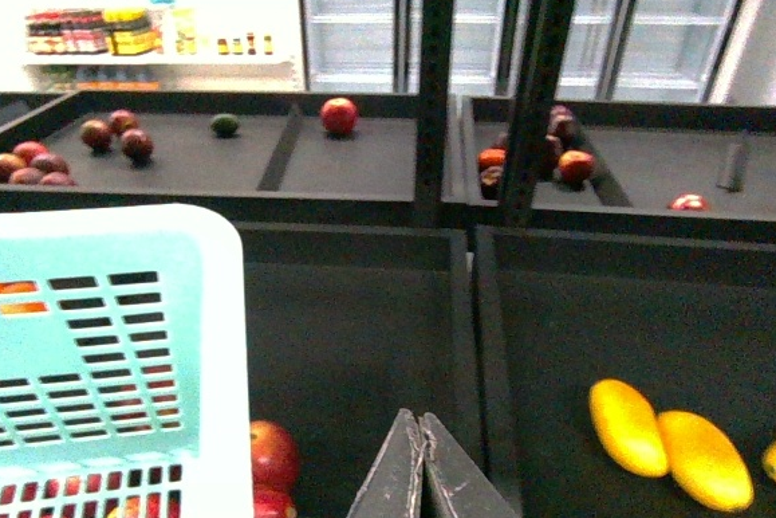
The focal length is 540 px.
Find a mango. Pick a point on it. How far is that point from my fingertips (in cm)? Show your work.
Where the fingertips would meet: pixel (413, 431), depth ≈ 10.0 cm
Mango: pixel (622, 412), depth ≈ 59.5 cm
Forward = object depth - fingertip depth = 59.5 - 10.0 = 49.5 cm
Right of the fingertips ≈ 27.3 cm
Down from the fingertips ≈ 9.1 cm
Distance = sqrt(forward^2 + right^2 + down^2) = sqrt(49.5^2 + 27.3^2 + 9.1^2) = 57.3 cm
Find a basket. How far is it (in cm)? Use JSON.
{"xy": [95, 395], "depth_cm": 34.4}
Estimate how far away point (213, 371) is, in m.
0.229
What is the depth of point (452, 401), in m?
0.676
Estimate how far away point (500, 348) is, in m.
0.663
